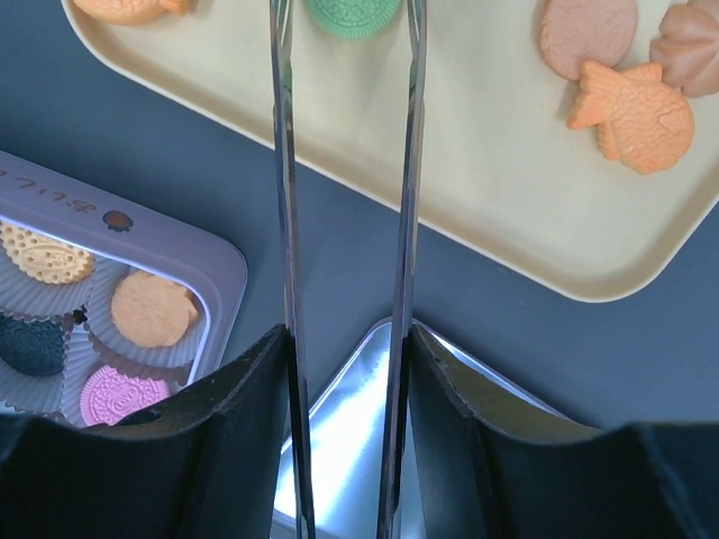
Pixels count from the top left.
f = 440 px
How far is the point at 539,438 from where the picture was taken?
61 mm.
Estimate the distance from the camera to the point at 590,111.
191 mm.
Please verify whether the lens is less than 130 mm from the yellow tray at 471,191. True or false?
False.
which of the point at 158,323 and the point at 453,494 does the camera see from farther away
The point at 158,323.
